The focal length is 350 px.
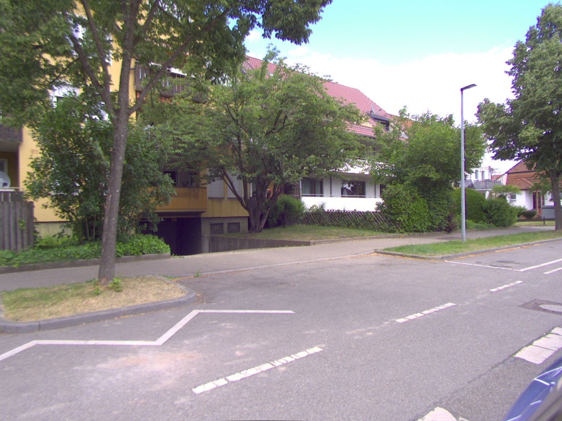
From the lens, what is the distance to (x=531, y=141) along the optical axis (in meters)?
18.6

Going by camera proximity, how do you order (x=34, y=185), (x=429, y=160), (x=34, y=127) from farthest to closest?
(x=429, y=160), (x=34, y=185), (x=34, y=127)

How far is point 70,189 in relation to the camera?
855 centimetres

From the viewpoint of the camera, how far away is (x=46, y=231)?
1308cm

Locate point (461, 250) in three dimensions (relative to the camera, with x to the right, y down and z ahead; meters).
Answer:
(5.85, 1.25, 11.65)

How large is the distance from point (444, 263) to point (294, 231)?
283 inches

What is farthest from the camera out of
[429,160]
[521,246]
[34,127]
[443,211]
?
[443,211]

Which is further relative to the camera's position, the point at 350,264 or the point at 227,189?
the point at 227,189

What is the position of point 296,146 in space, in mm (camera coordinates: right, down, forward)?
(648, -2655, 15092)

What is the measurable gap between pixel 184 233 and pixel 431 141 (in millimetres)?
13465

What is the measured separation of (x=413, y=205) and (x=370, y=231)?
8.06 ft

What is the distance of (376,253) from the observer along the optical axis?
11729 mm

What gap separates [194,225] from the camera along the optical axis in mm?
18263

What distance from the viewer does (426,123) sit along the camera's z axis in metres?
18.5

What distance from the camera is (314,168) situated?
40.1ft

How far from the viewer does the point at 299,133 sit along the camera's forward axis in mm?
13171

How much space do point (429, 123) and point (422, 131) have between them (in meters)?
2.17

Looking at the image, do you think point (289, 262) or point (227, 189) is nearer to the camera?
point (289, 262)

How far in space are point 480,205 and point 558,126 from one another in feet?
20.1

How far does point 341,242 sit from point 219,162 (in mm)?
5414

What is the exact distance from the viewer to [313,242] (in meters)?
12.9

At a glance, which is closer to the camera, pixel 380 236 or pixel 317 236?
pixel 317 236

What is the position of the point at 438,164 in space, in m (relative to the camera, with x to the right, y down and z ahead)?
(7.57, -2.14, 17.09)
